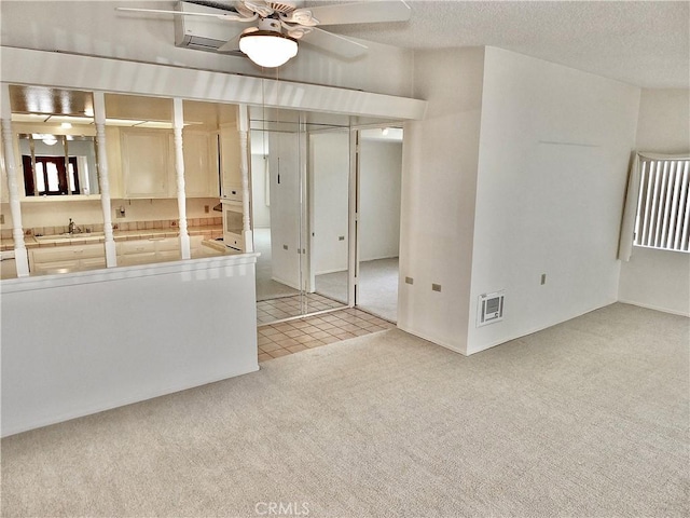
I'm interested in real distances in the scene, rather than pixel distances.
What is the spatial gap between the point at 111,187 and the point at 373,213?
186 inches

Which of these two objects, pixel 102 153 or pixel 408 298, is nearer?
pixel 102 153

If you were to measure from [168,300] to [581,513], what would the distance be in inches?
117

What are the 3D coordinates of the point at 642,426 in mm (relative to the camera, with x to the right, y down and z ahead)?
(2085, 1177, 3156)

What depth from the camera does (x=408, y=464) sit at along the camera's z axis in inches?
106

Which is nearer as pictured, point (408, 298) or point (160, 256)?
point (160, 256)

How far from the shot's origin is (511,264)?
4.54 metres

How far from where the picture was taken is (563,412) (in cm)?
331

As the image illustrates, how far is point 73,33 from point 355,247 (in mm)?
3646

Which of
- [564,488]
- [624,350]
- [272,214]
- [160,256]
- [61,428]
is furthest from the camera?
[272,214]

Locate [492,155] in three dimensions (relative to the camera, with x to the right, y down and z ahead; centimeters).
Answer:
(134, -94, 411)

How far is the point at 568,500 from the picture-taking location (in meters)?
2.41

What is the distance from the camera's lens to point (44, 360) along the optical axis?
9.86ft

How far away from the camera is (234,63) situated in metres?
3.47

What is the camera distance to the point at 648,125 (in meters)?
5.78

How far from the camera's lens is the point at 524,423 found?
10.3 feet

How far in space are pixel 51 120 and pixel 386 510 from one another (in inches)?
196

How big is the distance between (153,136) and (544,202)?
460 centimetres

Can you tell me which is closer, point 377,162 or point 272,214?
point 272,214

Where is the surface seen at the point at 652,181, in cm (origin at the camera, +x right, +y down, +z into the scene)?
(399, -100, 583)

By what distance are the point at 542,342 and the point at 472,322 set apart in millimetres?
980

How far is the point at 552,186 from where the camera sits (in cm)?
481

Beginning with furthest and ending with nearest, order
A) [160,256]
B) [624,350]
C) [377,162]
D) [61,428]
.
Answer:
[377,162] → [624,350] → [160,256] → [61,428]
